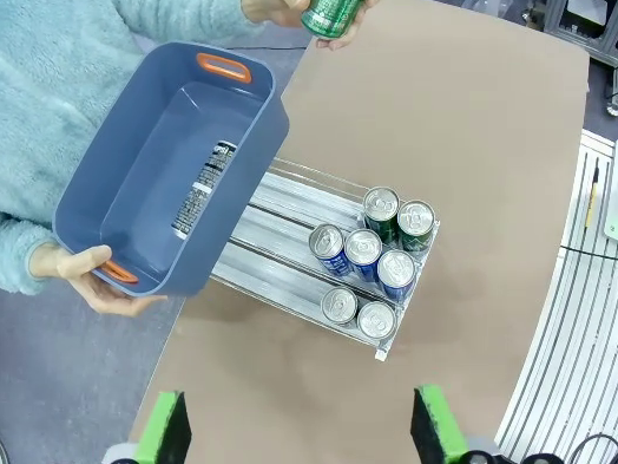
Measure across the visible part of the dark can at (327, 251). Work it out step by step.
True size ≈ 4.1 cm
Endpoints: (315, 254), (344, 247)
Size in the image = sqrt((344 - 315)^2 + (254 - 247)^2) = 30 px
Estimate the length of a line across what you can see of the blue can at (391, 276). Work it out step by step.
True size ≈ 4.7 cm
Endpoints: (379, 276), (414, 276)
Size in the image = 414 - 379 = 35 px
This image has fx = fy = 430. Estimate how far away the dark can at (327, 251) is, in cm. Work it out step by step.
Distance = focal length * true size / size in the image = 430 * 4.1 / 30 = 58.8 cm
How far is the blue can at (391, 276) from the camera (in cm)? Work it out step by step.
Distance = focal length * true size / size in the image = 430 * 4.7 / 35 = 57.7 cm
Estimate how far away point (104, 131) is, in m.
0.543
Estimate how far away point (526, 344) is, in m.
0.620
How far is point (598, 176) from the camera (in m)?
0.769
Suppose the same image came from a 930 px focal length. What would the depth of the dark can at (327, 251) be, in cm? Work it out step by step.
Distance = focal length * true size / size in the image = 930 * 4.1 / 30 = 127.1 cm
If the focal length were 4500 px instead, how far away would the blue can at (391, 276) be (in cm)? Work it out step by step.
Distance = focal length * true size / size in the image = 4500 * 4.7 / 35 = 604.3 cm
